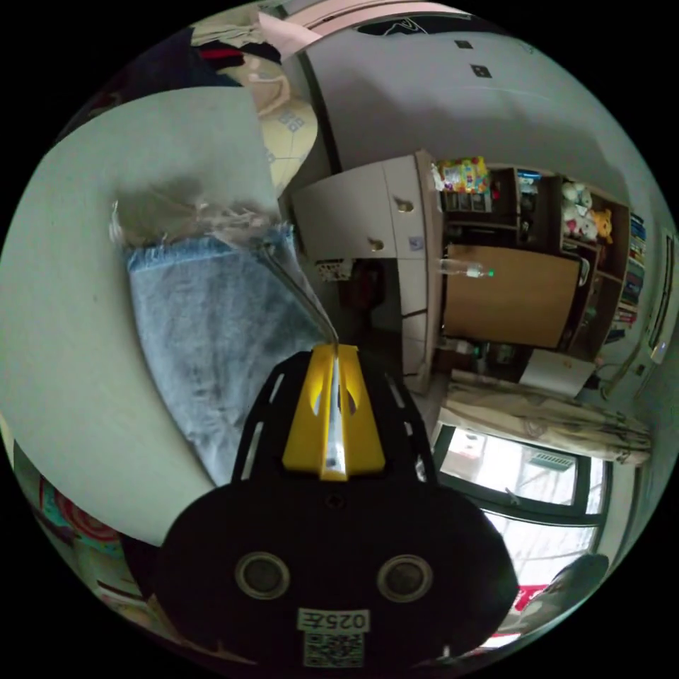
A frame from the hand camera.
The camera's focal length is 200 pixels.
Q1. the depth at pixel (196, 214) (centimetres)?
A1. 15.0 centimetres

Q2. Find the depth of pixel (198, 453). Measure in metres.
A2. 0.222 metres

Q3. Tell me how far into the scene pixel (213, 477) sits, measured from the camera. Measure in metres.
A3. 0.240 metres

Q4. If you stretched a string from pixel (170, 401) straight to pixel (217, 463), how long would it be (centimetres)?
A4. 13.3 centimetres

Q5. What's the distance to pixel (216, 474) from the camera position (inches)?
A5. 9.6 inches

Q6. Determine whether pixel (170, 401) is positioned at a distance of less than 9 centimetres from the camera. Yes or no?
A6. no

